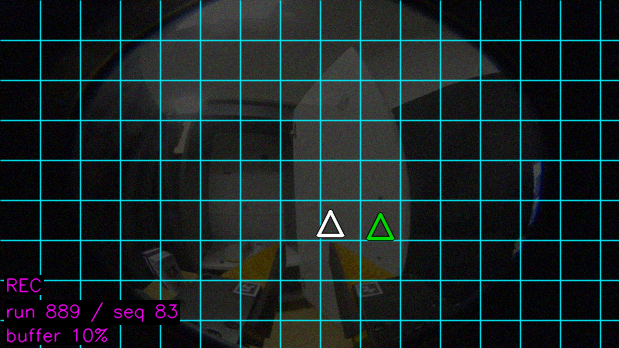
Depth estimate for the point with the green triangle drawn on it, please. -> 18.7 cm
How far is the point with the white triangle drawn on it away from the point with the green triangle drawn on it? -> 12.8 cm
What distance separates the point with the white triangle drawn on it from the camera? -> 30.0 cm
